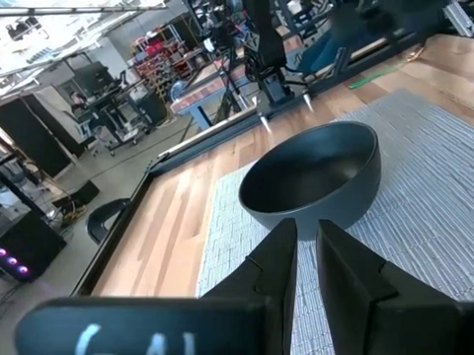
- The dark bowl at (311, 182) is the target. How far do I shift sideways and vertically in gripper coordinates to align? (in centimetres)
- 2.4 centimetres to the right / 7.9 centimetres down
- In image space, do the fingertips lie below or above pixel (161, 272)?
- above
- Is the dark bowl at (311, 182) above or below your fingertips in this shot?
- above
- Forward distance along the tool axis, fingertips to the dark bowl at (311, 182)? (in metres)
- approximately 0.264 metres
